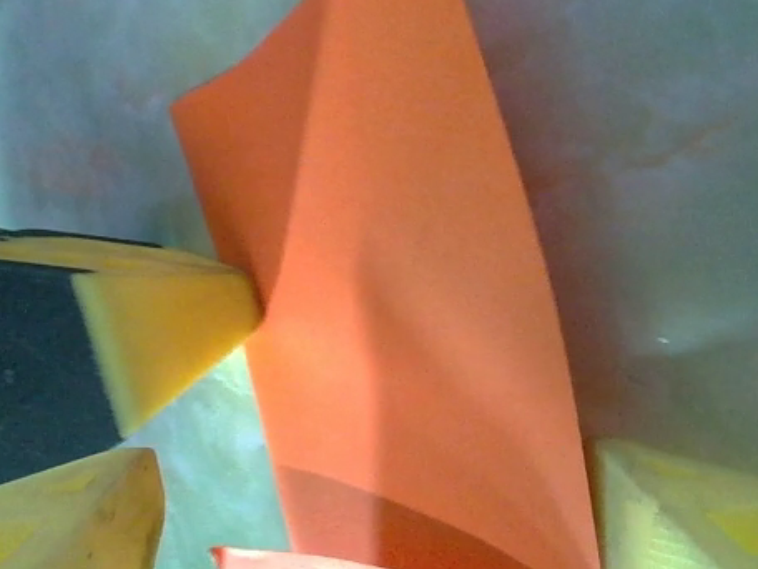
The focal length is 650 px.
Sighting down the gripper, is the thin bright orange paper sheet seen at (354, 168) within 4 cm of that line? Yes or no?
yes
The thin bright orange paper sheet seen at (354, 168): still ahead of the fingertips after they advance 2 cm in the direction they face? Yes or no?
yes
